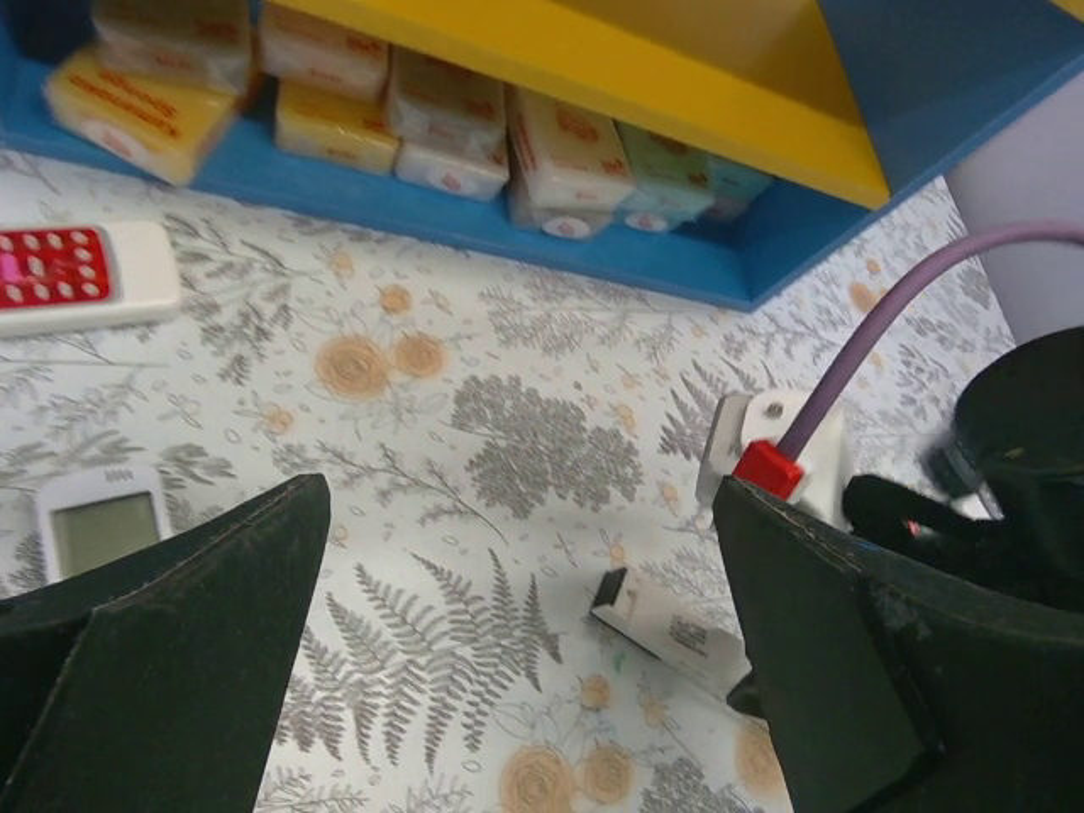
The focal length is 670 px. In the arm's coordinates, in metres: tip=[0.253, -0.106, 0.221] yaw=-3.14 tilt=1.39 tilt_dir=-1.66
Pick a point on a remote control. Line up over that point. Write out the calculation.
Remote control: at (70, 278)
Spot straight below the gripper: (328, 631)
Gap right in the picture ≈ -0.146 m
Gap up in the picture ≈ 0.143 m
Picture right, in the arm's axes = (cos(yaw), sin(yaw)) = (cos(-3.14), sin(-3.14)) = (-1.000, -0.002)
Picture up, in the arm's axes = (-sin(yaw), cos(yaw)) = (0.002, -1.000)
Move = gap right * picture right + gap up * picture up = -0.146 * (-1.000, -0.002) + 0.143 * (0.002, -1.000) = (0.146, -0.143) m
Target = tip + move = (0.253, -0.106) + (0.146, -0.143) = (0.399, -0.249) m
Distance to move = sqrt(0.146^2 + (-0.143)^2) = 0.204 m
Lined up already (within 0.02 m)? 0.204 >= 0.02, so no
